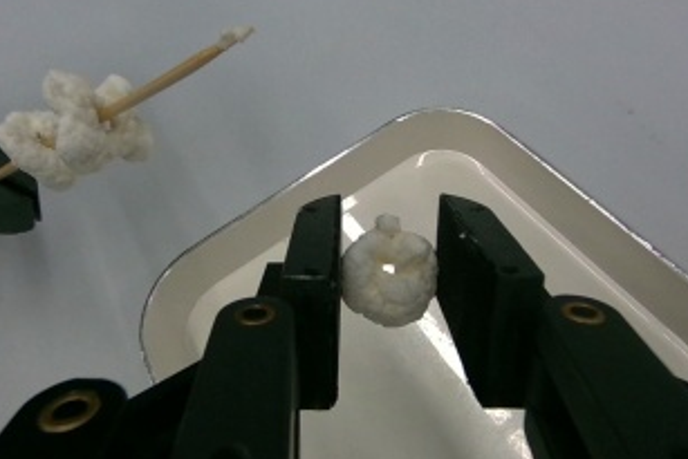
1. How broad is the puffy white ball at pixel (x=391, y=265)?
The puffy white ball at pixel (x=391, y=265): about 1.7 centimetres.
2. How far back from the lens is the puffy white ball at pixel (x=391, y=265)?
Depth: 8.6 centimetres.
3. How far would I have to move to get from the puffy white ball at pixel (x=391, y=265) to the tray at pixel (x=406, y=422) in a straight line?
roughly 8.4 centimetres
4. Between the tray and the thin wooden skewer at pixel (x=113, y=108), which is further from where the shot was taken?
The tray is the more distant one.
